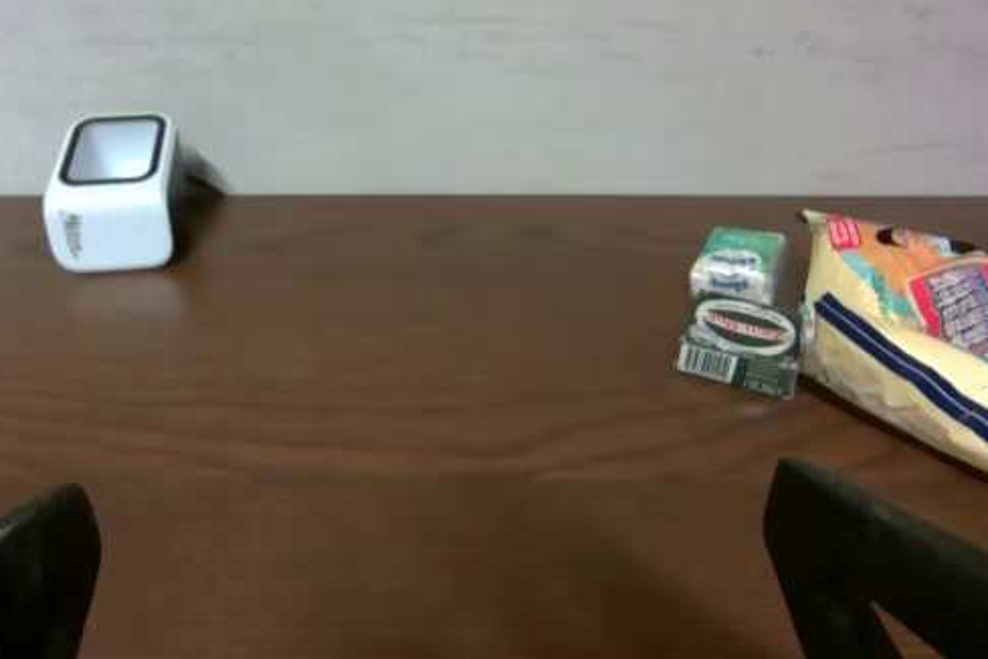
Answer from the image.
Question: Where does the pale yellow Kleenex tissue pack @ (922, 348) sit laterally compared with the fingertips? Report lengths in mm. A rough figure will do. Don't use digits.
Answer: Right by two hundred forty-one millimetres

Question: Where does the dark green Zam-Buk box @ (738, 346) sit laterally compared with the fingertips? Report lengths in mm. A rough figure will do. Don't use digits.
Answer: Right by one hundred eighty-three millimetres

Question: Where does the white barcode scanner @ (114, 189) sit laterally compared with the fingertips? Report lengths in mm. A rough figure will do. Don't use digits.
Answer: Left by two hundred eighteen millimetres

Question: would 400 millimetres of forward travel leave the gripper short of the pale yellow Kleenex tissue pack @ (922, 348)
(Y/N)
Answer: N

Question: Would the dark green Zam-Buk box @ (738, 346) remain out ahead of the end effector after it moves 110 millimetres forward? (Y/N)
Answer: Y

